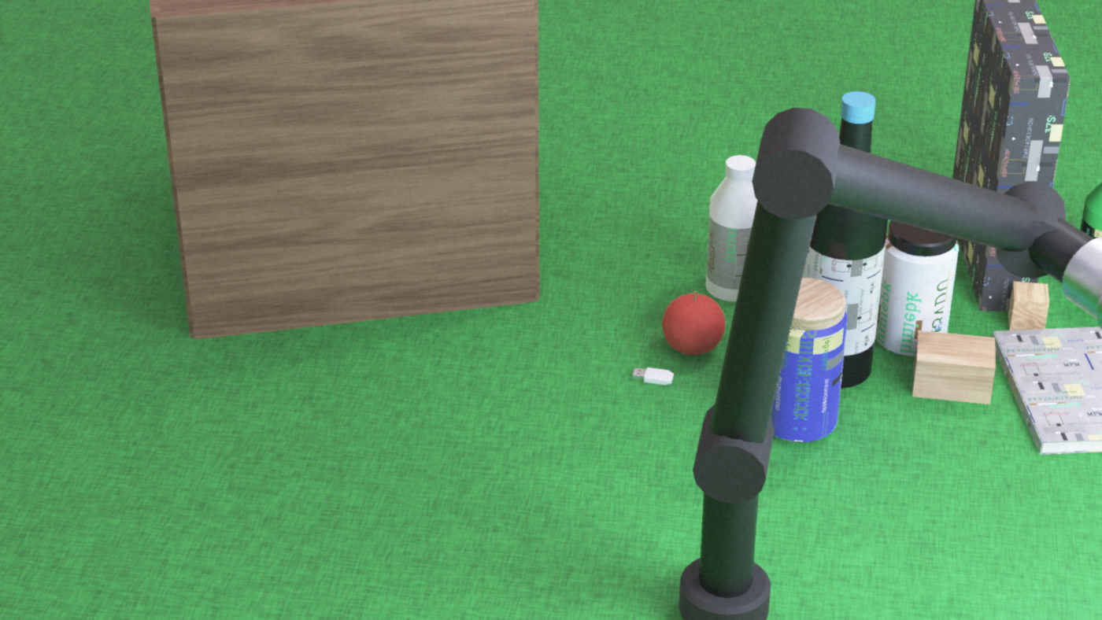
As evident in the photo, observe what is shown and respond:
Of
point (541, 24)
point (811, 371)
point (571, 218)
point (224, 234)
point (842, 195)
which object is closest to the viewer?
point (842, 195)

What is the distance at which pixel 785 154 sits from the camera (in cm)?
143.3

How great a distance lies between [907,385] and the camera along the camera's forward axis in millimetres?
1993

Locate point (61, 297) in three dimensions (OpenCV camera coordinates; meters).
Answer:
(-0.513, -0.014, 2.124)

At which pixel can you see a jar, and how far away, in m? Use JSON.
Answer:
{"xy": [811, 365], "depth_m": 1.860}

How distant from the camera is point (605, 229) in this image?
2.235 meters

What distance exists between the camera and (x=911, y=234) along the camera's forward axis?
77.62 inches

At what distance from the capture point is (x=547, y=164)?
235.2 centimetres

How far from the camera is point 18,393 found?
1.984 meters

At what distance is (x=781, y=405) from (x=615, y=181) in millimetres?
508

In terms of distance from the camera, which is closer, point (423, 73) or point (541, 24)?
point (423, 73)

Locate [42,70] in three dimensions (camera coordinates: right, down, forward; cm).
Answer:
(-64.0, -30.2, 254.8)

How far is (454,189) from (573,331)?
19.3 centimetres

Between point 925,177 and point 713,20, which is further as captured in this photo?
point 713,20

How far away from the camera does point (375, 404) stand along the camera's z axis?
196.8 centimetres

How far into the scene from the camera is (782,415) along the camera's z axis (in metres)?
1.899

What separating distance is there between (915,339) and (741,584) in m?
0.437

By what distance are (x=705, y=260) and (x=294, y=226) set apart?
0.456 meters

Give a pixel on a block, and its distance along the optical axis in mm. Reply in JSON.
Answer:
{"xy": [954, 367], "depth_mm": 1951}
